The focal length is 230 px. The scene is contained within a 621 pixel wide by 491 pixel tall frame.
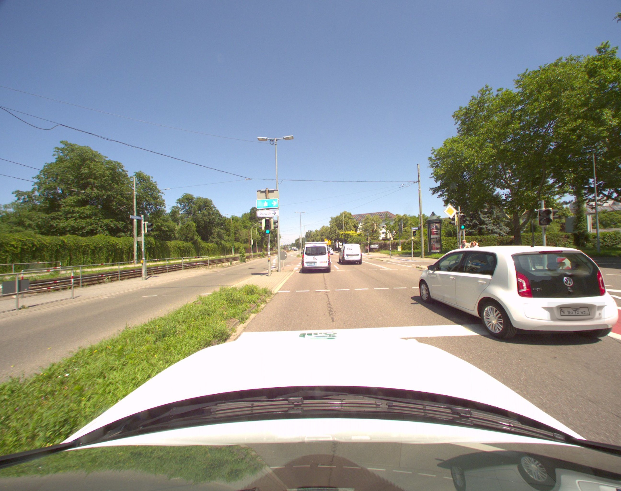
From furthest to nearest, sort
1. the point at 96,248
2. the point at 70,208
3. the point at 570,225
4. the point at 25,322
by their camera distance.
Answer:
the point at 570,225 > the point at 70,208 > the point at 96,248 > the point at 25,322

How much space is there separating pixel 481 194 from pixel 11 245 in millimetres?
41670

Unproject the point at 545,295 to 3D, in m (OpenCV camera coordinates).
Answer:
(3.11, 0.68, 3.13)

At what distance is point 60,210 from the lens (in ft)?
99.2

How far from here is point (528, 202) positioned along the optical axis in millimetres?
26856

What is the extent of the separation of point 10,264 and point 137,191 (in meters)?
13.5

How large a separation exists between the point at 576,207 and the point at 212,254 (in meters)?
68.2

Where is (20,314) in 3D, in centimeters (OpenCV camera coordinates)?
(-782, 183, 617)

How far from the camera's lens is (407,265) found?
57.2 ft

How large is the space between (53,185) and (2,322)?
35.0m

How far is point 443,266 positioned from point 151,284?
12.5m

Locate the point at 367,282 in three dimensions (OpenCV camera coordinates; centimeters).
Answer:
(221, 157, 969)

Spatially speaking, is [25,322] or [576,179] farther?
[576,179]

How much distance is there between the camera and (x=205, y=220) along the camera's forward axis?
51.1 metres

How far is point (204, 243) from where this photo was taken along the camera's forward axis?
4833 cm

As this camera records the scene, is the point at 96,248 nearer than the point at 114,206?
Yes

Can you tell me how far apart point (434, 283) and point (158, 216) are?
43.9m

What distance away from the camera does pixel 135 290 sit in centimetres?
973

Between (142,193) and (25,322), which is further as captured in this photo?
(142,193)

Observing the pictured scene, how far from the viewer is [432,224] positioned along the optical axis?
90.5ft

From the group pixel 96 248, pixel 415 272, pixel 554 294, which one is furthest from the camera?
pixel 96 248

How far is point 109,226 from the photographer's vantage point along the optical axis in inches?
1107

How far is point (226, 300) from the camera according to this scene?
5827 millimetres
